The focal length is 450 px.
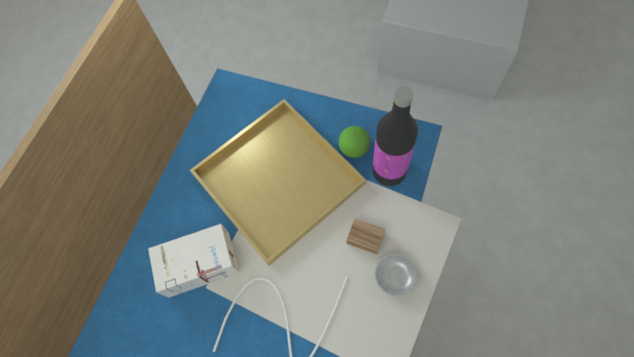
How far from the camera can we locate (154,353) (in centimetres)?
88.4

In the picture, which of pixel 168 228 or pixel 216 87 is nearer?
pixel 168 228

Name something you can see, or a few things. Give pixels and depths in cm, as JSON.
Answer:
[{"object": "block", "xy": [365, 236], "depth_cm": 92.1}, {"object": "box", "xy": [192, 261], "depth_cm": 88.3}, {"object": "bottle", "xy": [395, 140], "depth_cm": 81.0}]

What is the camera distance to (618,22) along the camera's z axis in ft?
7.217

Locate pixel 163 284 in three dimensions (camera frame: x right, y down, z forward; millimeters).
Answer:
(-298, 205, 869)

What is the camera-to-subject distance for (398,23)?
1840mm

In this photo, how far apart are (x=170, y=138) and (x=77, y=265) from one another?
43.2 cm

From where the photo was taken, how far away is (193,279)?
870mm

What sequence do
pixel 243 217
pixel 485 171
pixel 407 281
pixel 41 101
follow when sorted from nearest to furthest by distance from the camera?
pixel 407 281 → pixel 243 217 → pixel 485 171 → pixel 41 101

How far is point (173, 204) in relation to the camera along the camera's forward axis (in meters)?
1.008

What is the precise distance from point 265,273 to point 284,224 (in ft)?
0.362

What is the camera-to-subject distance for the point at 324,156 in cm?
102.5

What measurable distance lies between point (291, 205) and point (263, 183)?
83 mm

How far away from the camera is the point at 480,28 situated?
1.801 m

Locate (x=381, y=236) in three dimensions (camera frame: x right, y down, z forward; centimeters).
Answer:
(13.2, 11.9, 91.8)

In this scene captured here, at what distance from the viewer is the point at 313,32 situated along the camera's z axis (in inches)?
90.81

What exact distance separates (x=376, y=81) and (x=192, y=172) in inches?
53.53

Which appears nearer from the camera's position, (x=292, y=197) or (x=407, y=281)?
(x=407, y=281)
